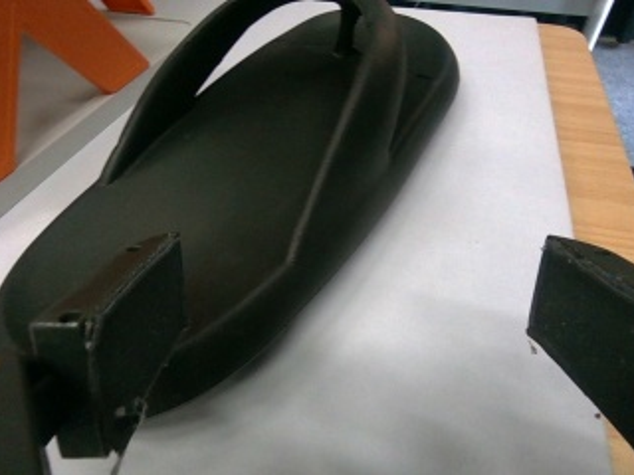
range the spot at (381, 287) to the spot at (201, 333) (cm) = 6.9
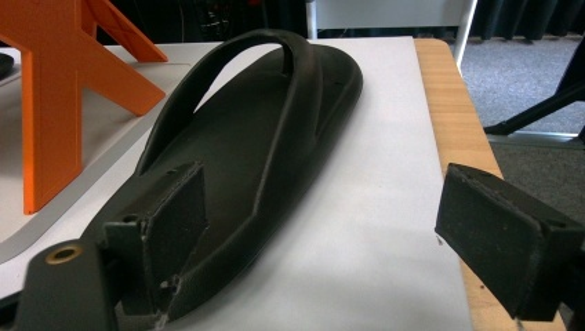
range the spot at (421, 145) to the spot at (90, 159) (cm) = 23.5
